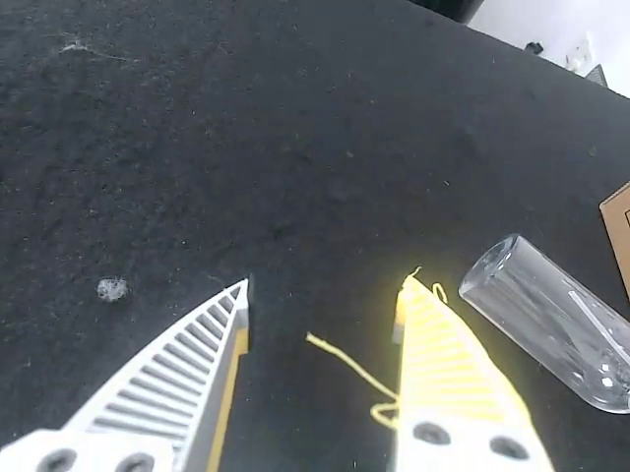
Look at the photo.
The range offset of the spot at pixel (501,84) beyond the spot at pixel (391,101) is 5.4 centimeters.
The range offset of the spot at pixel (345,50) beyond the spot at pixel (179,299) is 12.4 centimeters.
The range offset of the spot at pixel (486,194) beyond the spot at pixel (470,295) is 5.1 centimeters.
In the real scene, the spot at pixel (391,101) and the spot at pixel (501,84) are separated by 11.6 centimeters, point to point.
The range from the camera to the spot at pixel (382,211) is 25.4 centimeters.
